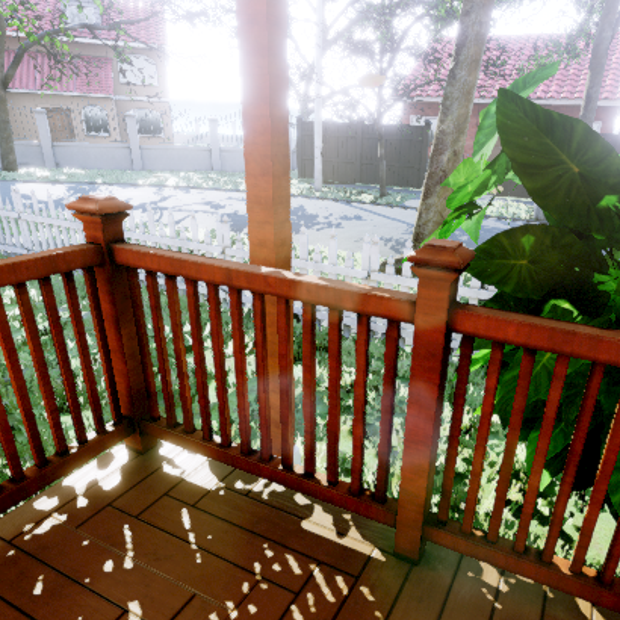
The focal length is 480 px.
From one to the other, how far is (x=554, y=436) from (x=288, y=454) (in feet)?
3.82

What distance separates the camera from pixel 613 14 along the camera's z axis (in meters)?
13.6

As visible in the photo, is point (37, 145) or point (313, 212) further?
point (37, 145)

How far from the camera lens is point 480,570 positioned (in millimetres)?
1533

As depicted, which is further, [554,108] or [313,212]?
[554,108]

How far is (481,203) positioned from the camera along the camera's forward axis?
56.8 feet

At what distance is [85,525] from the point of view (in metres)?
1.81

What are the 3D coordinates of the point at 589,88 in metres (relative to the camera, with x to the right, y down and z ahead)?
(8.35, -6.57, 14.13)

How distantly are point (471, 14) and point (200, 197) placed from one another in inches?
483

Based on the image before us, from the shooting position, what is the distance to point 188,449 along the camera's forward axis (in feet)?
6.69

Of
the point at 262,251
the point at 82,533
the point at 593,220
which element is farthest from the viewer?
the point at 262,251

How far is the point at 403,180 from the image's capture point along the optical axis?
2057 centimetres

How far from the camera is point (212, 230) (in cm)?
1169

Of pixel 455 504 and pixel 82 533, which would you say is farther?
pixel 455 504

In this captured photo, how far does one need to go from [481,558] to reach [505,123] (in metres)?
1.33

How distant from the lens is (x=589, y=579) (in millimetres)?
1277

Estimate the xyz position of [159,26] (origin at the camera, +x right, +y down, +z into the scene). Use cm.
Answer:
(-926, -1781, 3354)

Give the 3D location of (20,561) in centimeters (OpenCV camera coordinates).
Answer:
(-96, 85, 167)

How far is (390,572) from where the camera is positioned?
1.55 m

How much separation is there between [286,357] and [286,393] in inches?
5.5

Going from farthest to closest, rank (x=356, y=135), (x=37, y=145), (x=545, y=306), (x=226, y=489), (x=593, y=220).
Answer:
(x=37, y=145), (x=356, y=135), (x=226, y=489), (x=545, y=306), (x=593, y=220)

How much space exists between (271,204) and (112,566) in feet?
5.58

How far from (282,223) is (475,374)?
304 cm
